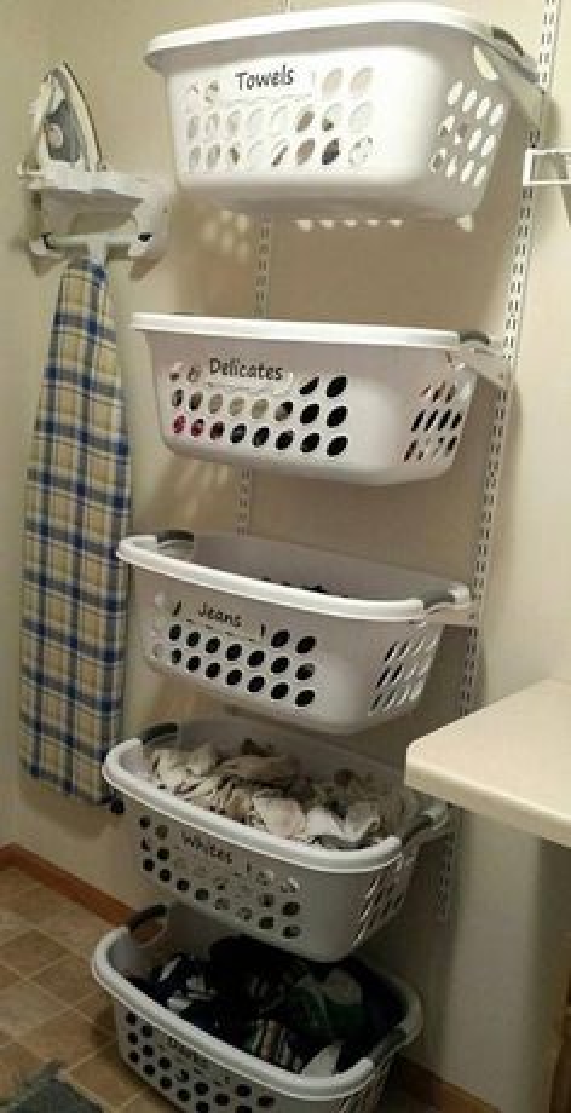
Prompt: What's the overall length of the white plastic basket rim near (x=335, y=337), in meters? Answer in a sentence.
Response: End to end, the white plastic basket rim near (x=335, y=337) spans about 0.61 meters.

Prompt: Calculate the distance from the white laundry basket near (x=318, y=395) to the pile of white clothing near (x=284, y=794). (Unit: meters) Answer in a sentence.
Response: Going straight from the white laundry basket near (x=318, y=395) to the pile of white clothing near (x=284, y=794) covers 0.75 meters.

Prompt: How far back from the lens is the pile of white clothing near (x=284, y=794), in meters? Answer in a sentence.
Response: Relative to the camera, the pile of white clothing near (x=284, y=794) sits at a depth of 2.77 meters.

